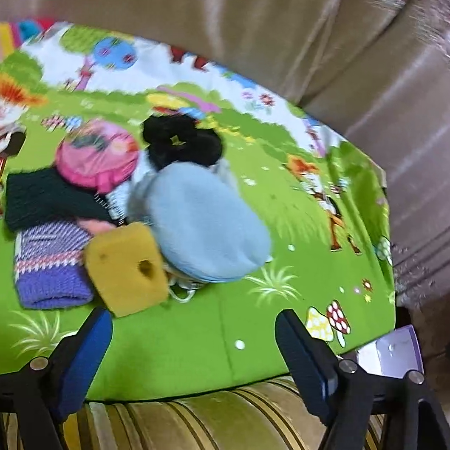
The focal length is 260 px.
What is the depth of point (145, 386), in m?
0.195
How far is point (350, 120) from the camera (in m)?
0.610
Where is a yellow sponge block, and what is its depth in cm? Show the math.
Location: (125, 264)
Edges: (93, 282), (161, 256)
Apparent size = √((161 - 93)² + (282 - 256)²) = 73 px
True size ≈ 5.4 cm
Depth = focal length × true size / apparent size = 260 × 5.4 / 73 = 19.2 cm
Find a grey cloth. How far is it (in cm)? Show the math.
Location: (205, 229)
Edges: (154, 174), (245, 275)
Apparent size = √((245 - 154)² + (275 - 174)²) = 136 px
True size ≈ 11.2 cm
Depth = focal length × true size / apparent size = 260 × 11.2 / 136 = 21.4 cm
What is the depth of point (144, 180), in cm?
20.9
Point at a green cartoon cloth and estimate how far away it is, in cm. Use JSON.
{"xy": [186, 350], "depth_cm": 22.7}
